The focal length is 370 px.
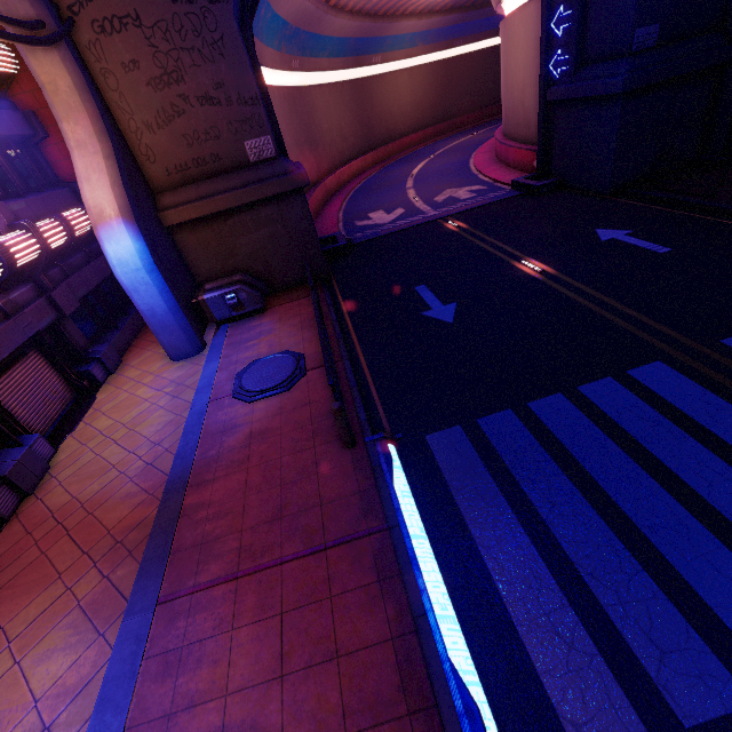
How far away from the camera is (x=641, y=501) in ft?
17.3

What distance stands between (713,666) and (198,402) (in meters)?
10.2

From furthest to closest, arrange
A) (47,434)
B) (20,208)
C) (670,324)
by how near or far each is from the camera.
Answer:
(20,208) → (47,434) → (670,324)

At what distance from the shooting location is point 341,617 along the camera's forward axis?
480 centimetres

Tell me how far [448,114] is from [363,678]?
57.6 metres

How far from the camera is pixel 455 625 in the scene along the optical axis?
178 inches

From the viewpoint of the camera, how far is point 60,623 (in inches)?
222

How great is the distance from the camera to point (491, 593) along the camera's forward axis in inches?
189

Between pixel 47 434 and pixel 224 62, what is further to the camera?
pixel 224 62

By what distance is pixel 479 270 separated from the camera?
41.6 ft

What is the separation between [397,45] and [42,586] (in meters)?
50.3

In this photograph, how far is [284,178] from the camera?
12.7 meters

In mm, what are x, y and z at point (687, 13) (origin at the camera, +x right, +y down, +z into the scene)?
(11436, -12533, 13000)

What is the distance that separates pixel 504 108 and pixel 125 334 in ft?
89.3

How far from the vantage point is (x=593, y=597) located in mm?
4504

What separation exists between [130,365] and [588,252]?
621 inches

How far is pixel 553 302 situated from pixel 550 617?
310 inches

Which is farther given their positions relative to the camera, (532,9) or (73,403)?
(532,9)

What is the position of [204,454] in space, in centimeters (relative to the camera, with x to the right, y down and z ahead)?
(-354, 194, 801)

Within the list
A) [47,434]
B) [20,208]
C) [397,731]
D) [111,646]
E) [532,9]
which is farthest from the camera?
[532,9]

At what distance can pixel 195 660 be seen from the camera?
4793mm

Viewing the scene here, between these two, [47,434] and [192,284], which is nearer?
[47,434]

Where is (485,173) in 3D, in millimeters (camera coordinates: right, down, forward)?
(7802, -12580, 23891)
